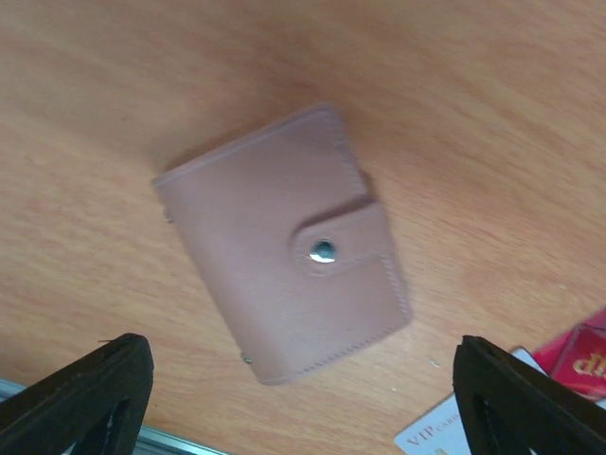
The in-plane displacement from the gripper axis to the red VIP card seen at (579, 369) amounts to 0.14 m to the right and 0.08 m down.
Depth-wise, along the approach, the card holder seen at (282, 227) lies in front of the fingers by 0.06 m.
